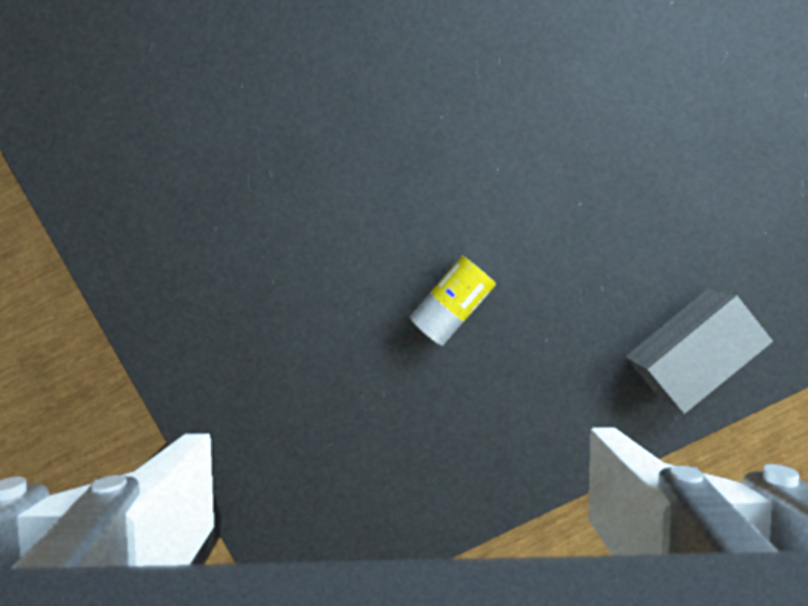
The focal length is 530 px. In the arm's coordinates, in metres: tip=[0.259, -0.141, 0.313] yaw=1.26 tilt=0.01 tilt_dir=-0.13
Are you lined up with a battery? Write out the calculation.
Battery: at (451, 300)
Going straight down, the gripper lands at: (400, 294)
Error right in the image ≈ 0.037 m
Error up in the image ≈ -0.001 m
Image right, in the arm's axes = (cos(yaw), sin(yaw)) = (cos(1.26), sin(1.26)) = (0.306, 0.952)
Image up, in the arm's axes = (-sin(yaw), cos(yaw)) = (-0.952, 0.306)
Move = error right × image right + error up × image up = 0.037 × (0.306, 0.952) + (-0.001) × (-0.952, 0.306) = (0.012, 0.035) m
New position = tip + move = (0.259, -0.141) + (0.012, 0.035) = (0.271, -0.106) m
Length of the move = √(0.012² + 0.035²) = 0.037 m
Lined up (within 0.02 m)? 0.037 ≥ 0.02, so no
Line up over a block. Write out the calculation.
Block: at (699, 348)
Going straight down, the gripper lands at: (400, 294)
Error right in the image ≈ 0.216 m
Error up in the image ≈ -0.036 m
Image right, in the arm's axes = (cos(yaw), sin(yaw)) = (cos(1.26), sin(1.26)) = (0.306, 0.952)
Image up, in the arm's axes = (-sin(yaw), cos(yaw)) = (-0.952, 0.306)
Move = error right × image right + error up × image up = 0.216 × (0.306, 0.952) + (-0.036) × (-0.952, 0.306) = (0.100, 0.195) m
New position = tip + move = (0.259, -0.141) + (0.100, 0.195) = (0.359, 0.054) m
Length of the move = √(0.100² + 0.195²) = 0.219 m
Lined up before the move (within 0.02 m)? 0.219 ≥ 0.02, so no
